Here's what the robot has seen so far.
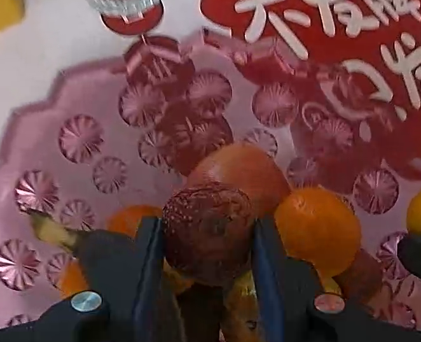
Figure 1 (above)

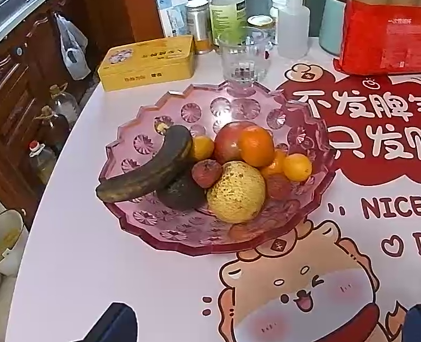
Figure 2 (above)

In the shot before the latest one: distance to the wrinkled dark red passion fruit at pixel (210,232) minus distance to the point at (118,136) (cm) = -12
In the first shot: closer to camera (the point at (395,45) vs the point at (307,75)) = point at (307,75)
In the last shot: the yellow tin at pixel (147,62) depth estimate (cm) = 60
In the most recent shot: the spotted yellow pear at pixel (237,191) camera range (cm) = 35
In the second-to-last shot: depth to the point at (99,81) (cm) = 22
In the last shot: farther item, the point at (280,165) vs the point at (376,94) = point at (376,94)
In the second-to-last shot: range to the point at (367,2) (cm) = 35
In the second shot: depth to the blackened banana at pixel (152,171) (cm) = 34
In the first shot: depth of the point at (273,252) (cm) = 10
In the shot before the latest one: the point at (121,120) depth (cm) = 24
